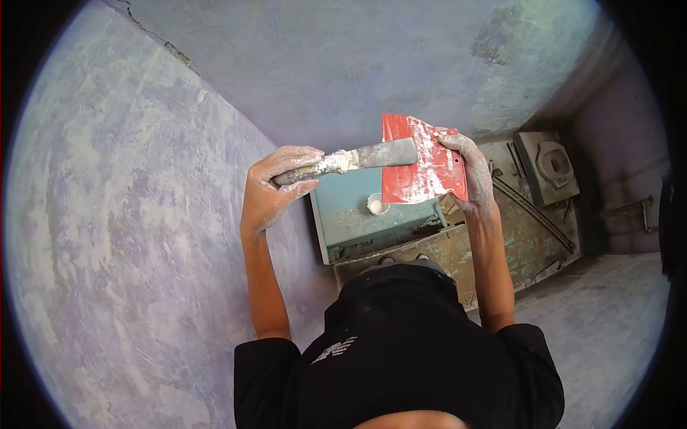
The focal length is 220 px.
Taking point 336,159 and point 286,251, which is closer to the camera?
point 336,159

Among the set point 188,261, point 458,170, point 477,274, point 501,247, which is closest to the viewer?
point 458,170

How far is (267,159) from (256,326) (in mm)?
308

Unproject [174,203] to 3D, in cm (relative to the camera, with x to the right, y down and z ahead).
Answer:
(-34.9, -4.5, 36.0)

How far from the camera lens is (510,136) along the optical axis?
123.3 cm

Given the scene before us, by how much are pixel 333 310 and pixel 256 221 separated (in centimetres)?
27.3

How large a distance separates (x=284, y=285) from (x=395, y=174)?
659 mm

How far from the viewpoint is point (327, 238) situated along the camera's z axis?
98.6cm

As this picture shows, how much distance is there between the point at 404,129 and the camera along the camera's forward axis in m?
0.255

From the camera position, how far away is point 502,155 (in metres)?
1.332

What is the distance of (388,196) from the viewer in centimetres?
24.2

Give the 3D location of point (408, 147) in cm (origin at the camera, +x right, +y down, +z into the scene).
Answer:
(8.0, -9.3, 24.3)

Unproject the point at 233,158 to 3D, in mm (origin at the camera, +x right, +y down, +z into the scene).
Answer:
(-341, -211, 615)

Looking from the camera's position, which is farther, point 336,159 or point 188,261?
point 188,261

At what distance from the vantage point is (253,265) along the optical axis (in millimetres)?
326

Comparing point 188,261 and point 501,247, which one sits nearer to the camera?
point 501,247

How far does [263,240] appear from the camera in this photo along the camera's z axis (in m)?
0.322

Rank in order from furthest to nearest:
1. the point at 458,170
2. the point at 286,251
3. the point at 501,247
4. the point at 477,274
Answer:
the point at 286,251 > the point at 477,274 > the point at 501,247 > the point at 458,170

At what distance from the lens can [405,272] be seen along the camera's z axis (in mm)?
520

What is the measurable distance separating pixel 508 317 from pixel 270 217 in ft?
1.432

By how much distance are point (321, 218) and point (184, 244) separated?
68.6 centimetres

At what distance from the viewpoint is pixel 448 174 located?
240 millimetres

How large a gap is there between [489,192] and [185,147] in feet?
2.000
